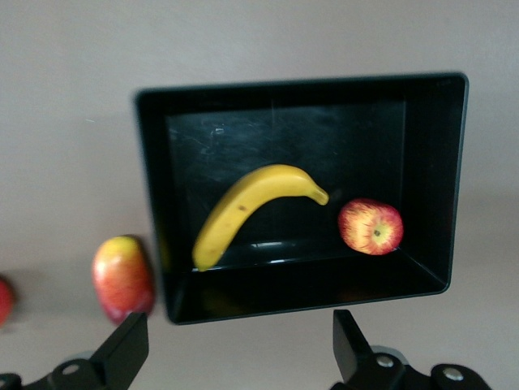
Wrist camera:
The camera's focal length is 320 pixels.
A list of the two items meant to run from left to right was accidentally written right to left. Which item heads that mistaken list, the banana or the red apple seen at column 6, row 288?
the banana
Suppose the robot spins its wrist half a turn around the camera's viewing axis. Would the red apple then appear left or right of the banana?
right
With y measured upward from the image's bottom edge, which of the banana or the red apple comes first when sorting by y ascending?
the red apple
